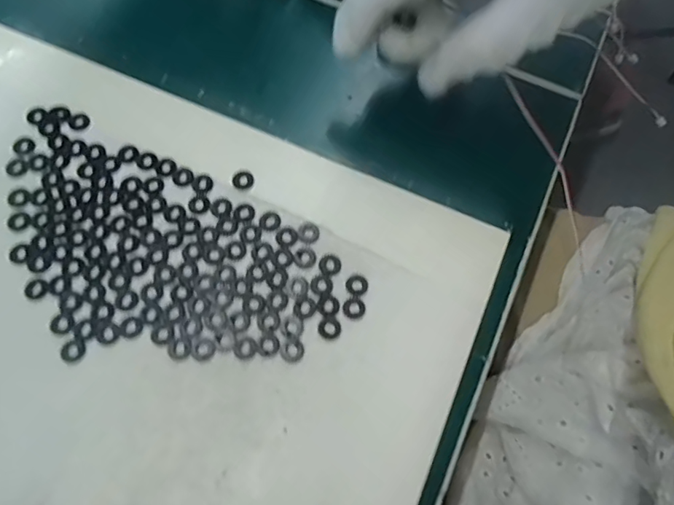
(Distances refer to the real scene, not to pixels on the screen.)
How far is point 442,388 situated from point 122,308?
149mm

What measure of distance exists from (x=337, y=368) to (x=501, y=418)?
16.9cm

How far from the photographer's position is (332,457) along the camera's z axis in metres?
0.22

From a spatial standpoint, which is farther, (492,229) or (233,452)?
(492,229)

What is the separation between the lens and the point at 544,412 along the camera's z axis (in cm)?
33.2

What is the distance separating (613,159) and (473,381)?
4.286 ft

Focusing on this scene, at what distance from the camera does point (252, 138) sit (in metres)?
0.27

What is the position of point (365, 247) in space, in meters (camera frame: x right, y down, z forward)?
(0.014, -0.003, 0.248)

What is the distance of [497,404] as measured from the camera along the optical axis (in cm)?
34.5

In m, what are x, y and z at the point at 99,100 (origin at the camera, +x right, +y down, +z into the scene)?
(-0.126, -0.081, 0.269)

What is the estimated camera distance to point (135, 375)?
22.5 cm

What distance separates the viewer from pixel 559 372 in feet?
1.08

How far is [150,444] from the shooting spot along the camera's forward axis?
216 mm

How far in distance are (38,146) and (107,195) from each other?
4.7 centimetres

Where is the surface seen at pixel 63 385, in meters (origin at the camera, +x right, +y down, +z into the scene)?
(-0.118, 0.058, 0.223)

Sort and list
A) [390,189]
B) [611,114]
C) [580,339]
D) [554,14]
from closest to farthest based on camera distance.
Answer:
[554,14] → [390,189] → [580,339] → [611,114]

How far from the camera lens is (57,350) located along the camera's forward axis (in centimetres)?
22.7

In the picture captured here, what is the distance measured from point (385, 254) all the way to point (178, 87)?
14.4 centimetres

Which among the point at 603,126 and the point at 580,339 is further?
the point at 603,126

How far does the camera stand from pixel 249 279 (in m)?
0.24

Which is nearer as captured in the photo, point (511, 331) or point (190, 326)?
point (190, 326)

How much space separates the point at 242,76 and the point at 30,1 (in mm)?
132

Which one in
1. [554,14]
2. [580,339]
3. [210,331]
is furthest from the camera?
[580,339]
